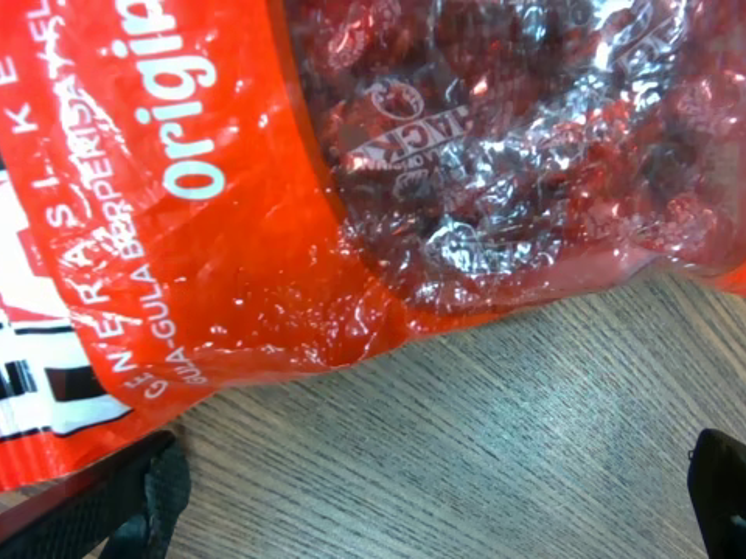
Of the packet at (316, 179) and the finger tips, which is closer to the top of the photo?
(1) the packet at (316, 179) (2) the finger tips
(1)
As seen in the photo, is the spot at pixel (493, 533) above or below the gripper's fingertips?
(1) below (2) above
(1)
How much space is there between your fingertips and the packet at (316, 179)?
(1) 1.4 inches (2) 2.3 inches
(2)
